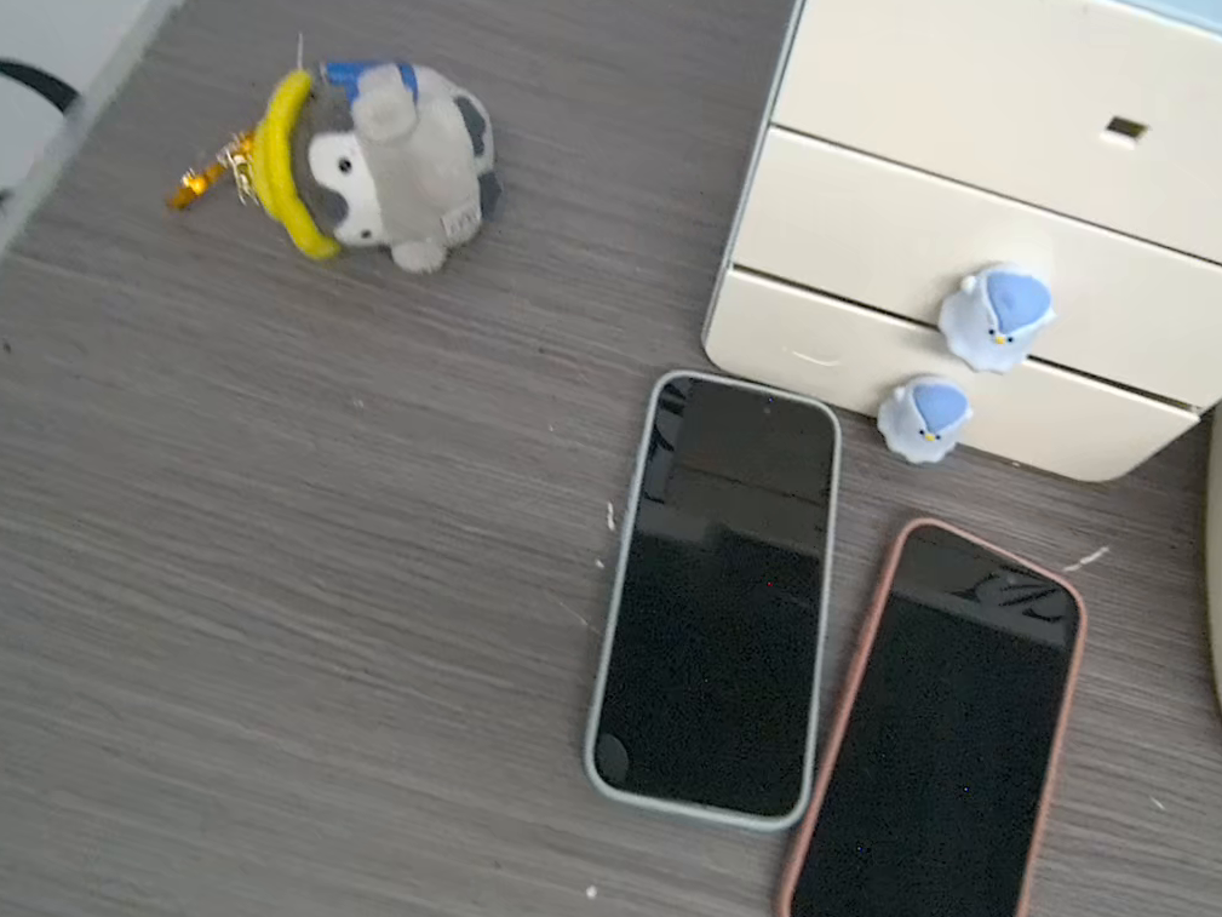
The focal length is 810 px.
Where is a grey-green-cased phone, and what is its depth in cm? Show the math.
Location: (711, 605)
Edges: (688, 814), (760, 387)
Apparent span = sqrt((760 - 688)**2 + (814 - 387)**2) = 433 px
Real span ~ 15.1 cm
Distance from the camera = focal length * real span / apparent span = 810 * 15.1 / 433 = 28.2 cm
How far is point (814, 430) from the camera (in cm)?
31.4
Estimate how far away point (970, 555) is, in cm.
30.7
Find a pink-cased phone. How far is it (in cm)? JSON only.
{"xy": [936, 766], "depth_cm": 27.5}
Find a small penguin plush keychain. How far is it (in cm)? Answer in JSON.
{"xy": [384, 167], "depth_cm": 27.5}
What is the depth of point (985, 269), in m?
0.244
